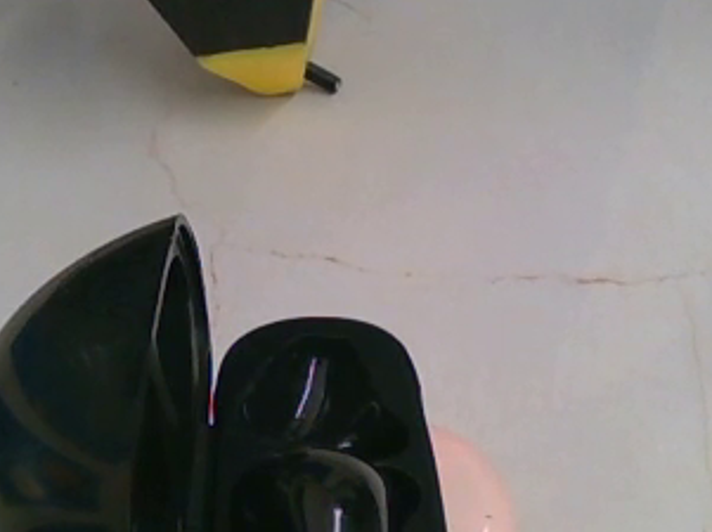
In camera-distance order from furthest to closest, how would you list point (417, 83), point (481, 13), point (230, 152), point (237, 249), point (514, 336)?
point (481, 13) > point (417, 83) > point (230, 152) > point (237, 249) > point (514, 336)

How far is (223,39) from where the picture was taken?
282mm

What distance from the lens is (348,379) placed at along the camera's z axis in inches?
3.76

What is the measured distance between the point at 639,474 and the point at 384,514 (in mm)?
171

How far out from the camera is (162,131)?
31.1 cm

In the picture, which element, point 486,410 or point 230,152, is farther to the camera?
point 230,152

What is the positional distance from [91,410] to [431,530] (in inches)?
1.22

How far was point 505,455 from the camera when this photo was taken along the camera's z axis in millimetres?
232

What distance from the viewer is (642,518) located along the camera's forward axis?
221mm

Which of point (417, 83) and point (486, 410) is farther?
point (417, 83)

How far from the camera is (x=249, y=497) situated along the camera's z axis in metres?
0.079

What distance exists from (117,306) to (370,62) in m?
0.267

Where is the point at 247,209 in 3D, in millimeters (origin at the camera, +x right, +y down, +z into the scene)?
(-34, -17, 288)

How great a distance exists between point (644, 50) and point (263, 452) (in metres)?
0.291

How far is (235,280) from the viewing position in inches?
10.58

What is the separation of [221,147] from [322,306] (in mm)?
75

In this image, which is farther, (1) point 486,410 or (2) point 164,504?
(1) point 486,410

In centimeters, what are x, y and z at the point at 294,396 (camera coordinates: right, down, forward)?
(-0.6, 1.3, 9.3)

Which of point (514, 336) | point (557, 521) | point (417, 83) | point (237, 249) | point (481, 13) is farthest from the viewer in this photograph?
point (481, 13)

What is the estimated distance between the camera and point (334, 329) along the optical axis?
0.101 m

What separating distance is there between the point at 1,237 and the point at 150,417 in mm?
225

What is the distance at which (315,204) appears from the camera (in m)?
0.288

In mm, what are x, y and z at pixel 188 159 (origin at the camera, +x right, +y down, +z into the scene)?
(-55, -35, 302)
